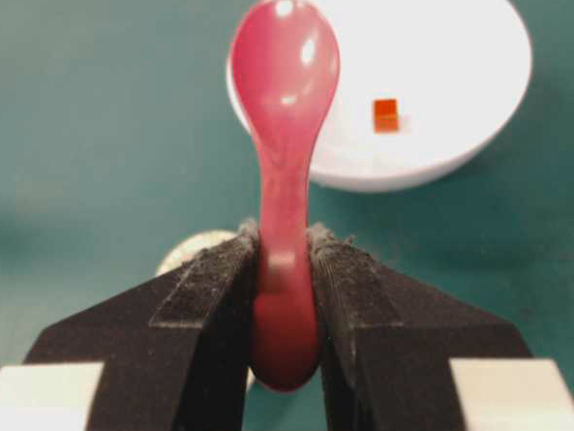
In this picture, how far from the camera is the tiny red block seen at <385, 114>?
About 0.371 metres.
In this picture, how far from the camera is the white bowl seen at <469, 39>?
About 0.360 metres.
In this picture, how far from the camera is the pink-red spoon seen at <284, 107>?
About 0.172 metres.
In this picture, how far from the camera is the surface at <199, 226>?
About 0.374 metres.
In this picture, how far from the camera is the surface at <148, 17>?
About 0.478 metres.
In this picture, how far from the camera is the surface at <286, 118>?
About 0.171 metres.
